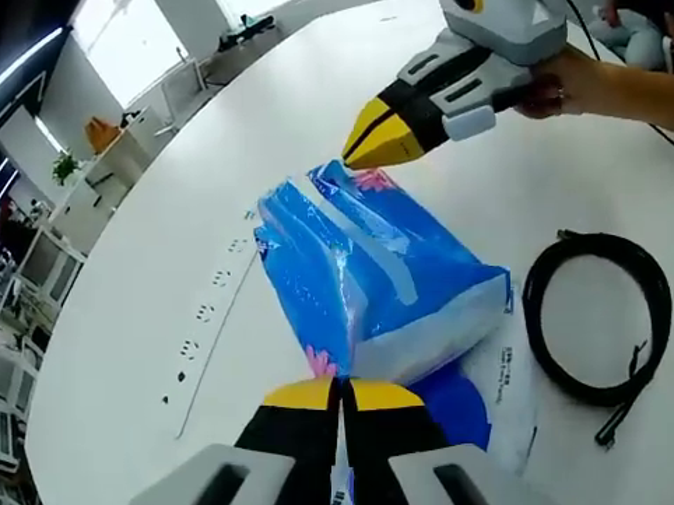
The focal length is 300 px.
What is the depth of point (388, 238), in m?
0.133
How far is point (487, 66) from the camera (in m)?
0.146
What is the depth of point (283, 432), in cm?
6.7
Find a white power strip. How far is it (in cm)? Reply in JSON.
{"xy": [211, 305], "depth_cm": 28.2}
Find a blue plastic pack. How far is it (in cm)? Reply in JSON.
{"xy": [383, 294], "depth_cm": 11.4}
